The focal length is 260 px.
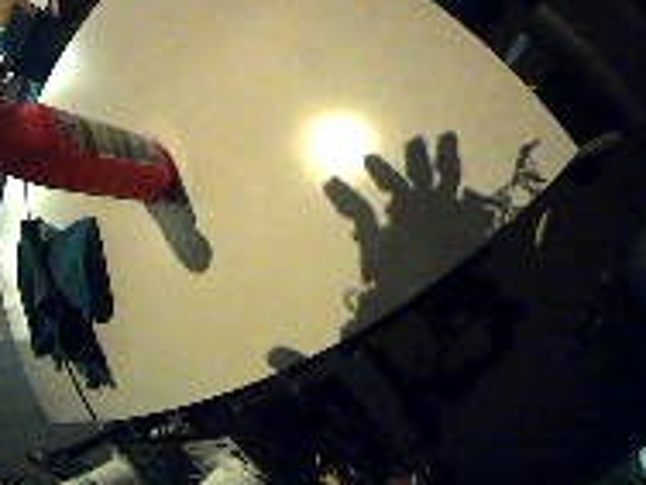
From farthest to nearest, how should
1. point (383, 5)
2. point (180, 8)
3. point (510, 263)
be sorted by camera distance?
1. point (510, 263)
2. point (180, 8)
3. point (383, 5)

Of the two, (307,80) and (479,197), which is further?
(307,80)

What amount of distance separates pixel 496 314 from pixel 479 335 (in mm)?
108

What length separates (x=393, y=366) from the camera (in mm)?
959

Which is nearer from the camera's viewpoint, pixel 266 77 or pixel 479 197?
pixel 479 197

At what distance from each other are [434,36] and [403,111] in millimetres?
77

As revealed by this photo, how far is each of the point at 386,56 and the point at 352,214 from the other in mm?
133

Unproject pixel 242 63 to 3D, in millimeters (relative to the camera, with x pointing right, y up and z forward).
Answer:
(-83, 170, 205)

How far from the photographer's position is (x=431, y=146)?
169 millimetres

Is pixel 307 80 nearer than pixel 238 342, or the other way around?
pixel 307 80

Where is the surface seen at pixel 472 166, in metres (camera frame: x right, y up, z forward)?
(0.108, 0.050, 0.162)

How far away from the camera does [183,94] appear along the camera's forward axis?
0.23 meters

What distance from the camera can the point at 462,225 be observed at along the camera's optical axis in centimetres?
16.9

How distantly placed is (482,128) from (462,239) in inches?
3.27

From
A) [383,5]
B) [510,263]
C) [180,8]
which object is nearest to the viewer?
[383,5]

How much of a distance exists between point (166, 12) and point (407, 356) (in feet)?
4.04

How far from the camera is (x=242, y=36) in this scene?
20.3 centimetres

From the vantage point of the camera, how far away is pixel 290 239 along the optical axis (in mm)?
206

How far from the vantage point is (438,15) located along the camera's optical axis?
0.15m

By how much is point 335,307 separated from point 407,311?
85.4 centimetres

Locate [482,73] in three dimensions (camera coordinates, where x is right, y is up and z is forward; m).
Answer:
(0.127, 0.125, 0.149)

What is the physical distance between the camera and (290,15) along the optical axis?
18.7 centimetres

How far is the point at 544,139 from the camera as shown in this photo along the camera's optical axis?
0.14 m
